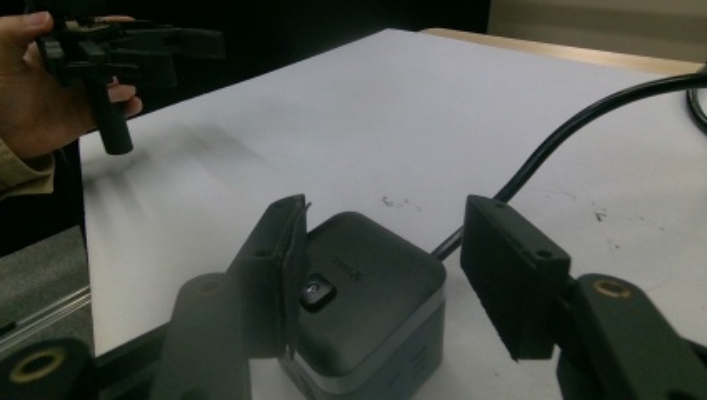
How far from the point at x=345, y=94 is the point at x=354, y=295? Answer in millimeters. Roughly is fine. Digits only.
333
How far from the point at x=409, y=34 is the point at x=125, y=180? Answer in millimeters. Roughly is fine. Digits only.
449
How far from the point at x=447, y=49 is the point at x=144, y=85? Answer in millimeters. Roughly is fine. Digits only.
382
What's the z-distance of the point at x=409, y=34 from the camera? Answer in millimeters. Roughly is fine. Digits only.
567
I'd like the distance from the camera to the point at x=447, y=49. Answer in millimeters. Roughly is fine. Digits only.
487
